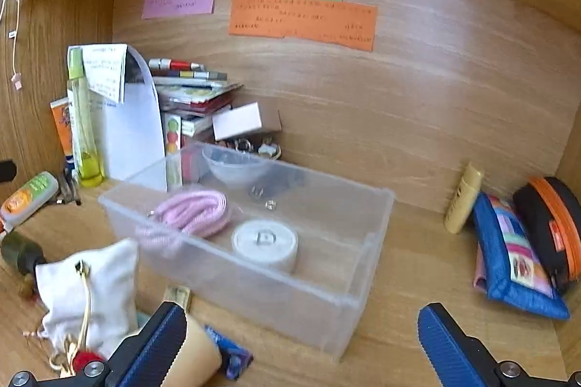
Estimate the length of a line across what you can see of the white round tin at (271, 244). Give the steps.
Physical size ≈ 6.5 cm
Edges: (232, 232), (297, 252)
Size in pixels = sqrt((297 - 232)^2 + (252 - 232)^2) = 68 px
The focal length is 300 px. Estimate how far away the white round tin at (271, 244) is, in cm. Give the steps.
Distance from the camera = focal length * physical size / size in pixels = 300 * 6.5 / 68 = 28.7 cm
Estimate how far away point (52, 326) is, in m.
0.161
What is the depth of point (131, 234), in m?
0.245
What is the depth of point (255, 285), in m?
0.203
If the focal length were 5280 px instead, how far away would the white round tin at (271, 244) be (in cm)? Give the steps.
Distance from the camera = focal length * physical size / size in pixels = 5280 * 6.5 / 68 = 504.7 cm
